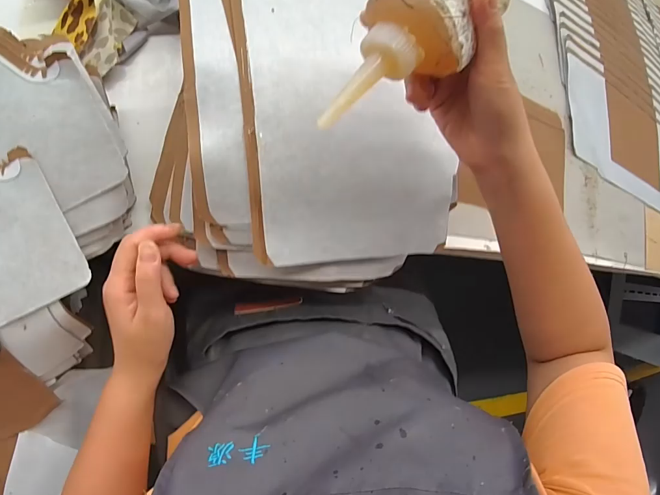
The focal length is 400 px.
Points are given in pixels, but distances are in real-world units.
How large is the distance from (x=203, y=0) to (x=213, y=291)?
310mm

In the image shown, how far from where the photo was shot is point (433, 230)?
1.138 feet

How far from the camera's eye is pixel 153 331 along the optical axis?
0.864ft

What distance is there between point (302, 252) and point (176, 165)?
0.126 m

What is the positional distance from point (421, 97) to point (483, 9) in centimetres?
6.9

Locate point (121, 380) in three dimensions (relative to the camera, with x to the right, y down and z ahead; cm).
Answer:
(-15.9, 10.2, 26.8)

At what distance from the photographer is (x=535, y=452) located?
0.730ft

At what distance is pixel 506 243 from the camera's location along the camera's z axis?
11.42 inches

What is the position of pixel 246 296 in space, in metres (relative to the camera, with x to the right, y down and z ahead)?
(-0.089, 0.052, 0.420)

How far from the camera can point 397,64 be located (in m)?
0.189

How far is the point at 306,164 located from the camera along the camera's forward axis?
0.303 meters

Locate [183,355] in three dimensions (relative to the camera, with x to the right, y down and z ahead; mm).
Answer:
(-150, 111, 384)

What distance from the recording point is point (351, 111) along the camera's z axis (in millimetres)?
309

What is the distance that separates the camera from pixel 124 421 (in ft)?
0.871

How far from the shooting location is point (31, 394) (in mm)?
285

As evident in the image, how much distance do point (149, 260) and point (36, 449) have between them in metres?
0.277

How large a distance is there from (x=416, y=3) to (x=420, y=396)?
225 mm
